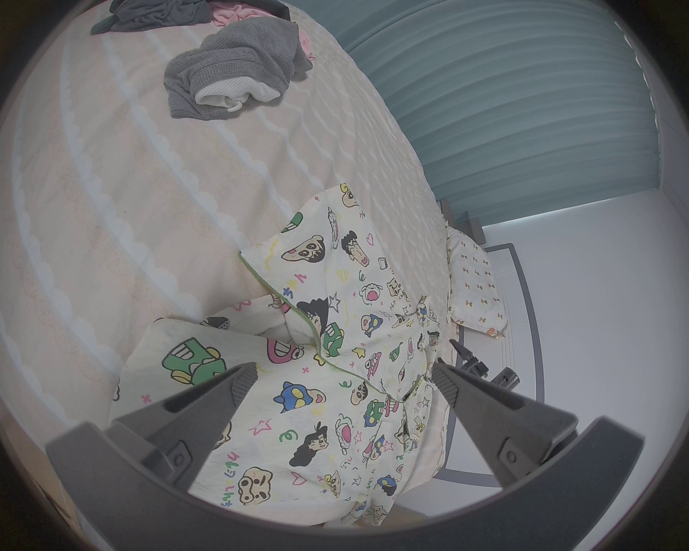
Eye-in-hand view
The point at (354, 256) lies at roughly 29 centimetres from the camera.
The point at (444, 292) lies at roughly 75 centimetres from the camera.
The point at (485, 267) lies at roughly 101 centimetres from the camera.
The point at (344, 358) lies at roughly 23 centimetres from the camera.
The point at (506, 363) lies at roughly 70 centimetres from the camera.
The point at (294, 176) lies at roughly 23 centimetres from the camera.
